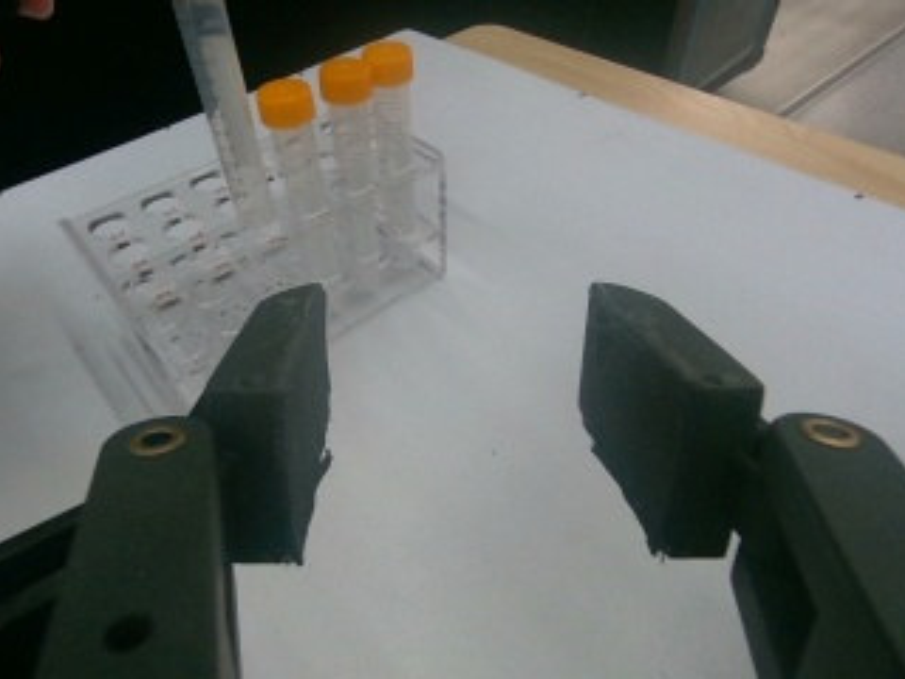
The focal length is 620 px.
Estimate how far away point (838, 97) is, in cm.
183.2
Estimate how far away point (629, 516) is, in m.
0.234
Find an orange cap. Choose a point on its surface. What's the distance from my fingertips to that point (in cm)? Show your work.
Where the fingertips would meet: pixel (461, 375), depth ≈ 11.2 cm
Orange cap: pixel (287, 94), depth ≈ 22.5 cm
Forward = object depth − fingertip depth = 22.5 − 11.2 = 11.3 cm
Right of the fingertips ≈ -5.5 cm
Down from the fingertips ≈ -9.6 cm
Total distance = √(forward² + right² + down²) = √(11.3² + (-5.5)² + (-9.6)²) = 15.8 cm
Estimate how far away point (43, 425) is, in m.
0.277
